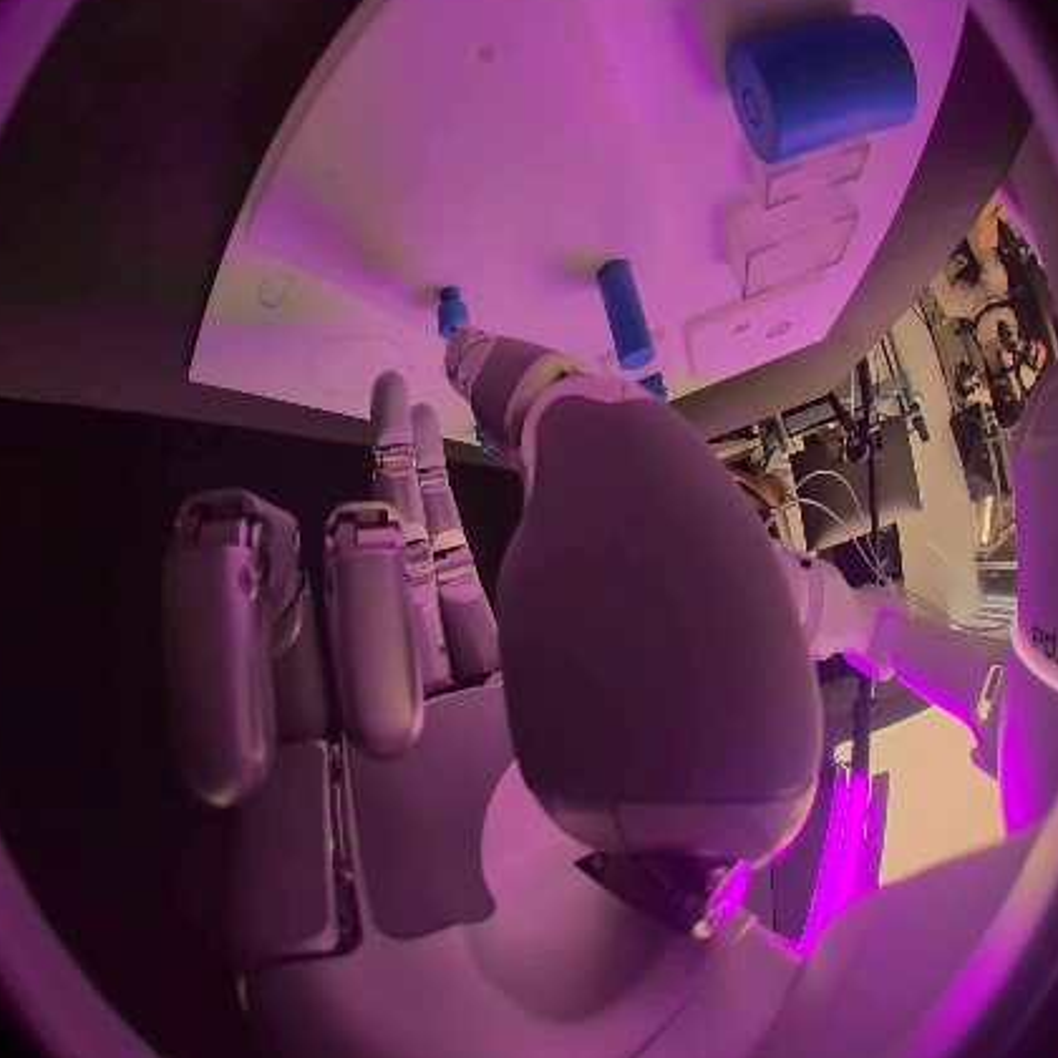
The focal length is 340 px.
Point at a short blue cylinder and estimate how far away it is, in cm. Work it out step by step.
Position in the image: (631, 336)
Opposite edges: (612, 261), (638, 366)
Size in the image = sqrt((638 - 612)^2 + (366 - 261)^2) = 108 px
Actual size: about 4.2 cm
Depth = focal length * actual size / size in the image = 340 * 4.2 / 108 = 13.2 cm
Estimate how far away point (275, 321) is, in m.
0.127
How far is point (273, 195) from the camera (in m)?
0.076
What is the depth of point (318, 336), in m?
0.146
